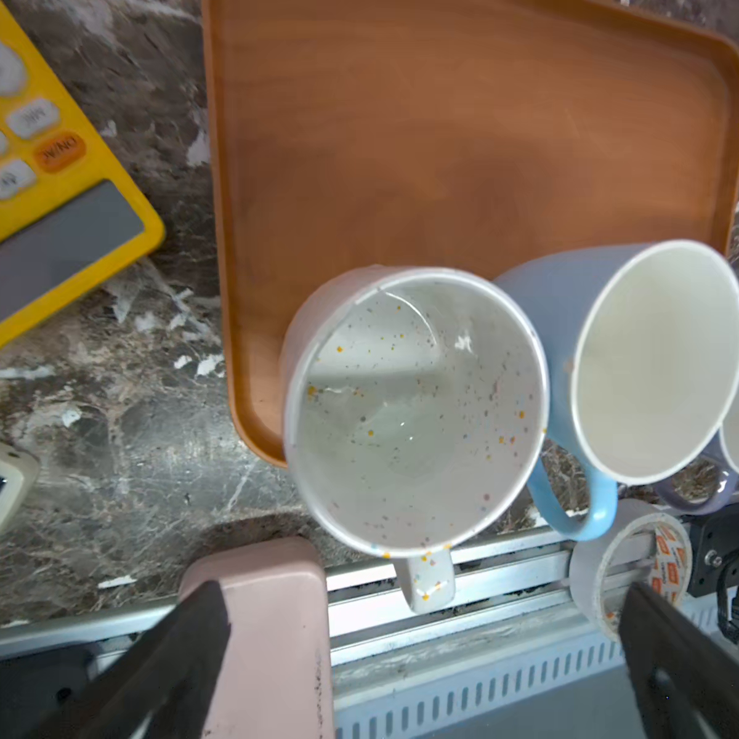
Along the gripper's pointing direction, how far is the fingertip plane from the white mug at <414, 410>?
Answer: Around 119 millimetres
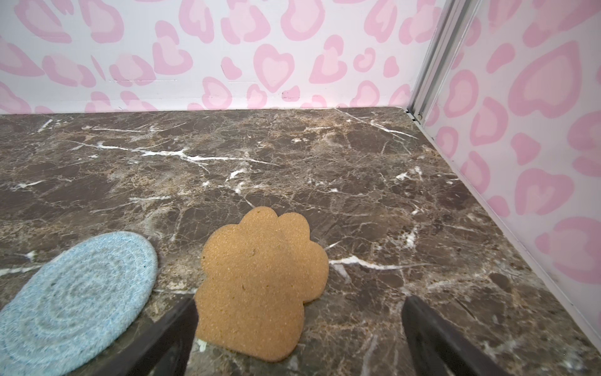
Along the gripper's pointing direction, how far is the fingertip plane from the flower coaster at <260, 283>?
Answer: Around 63 millimetres
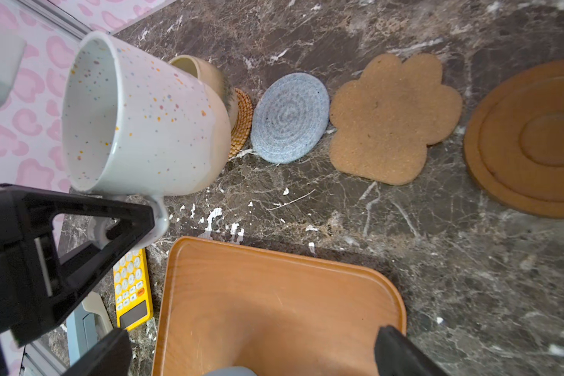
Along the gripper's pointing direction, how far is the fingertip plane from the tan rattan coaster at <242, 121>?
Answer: Around 305 millimetres
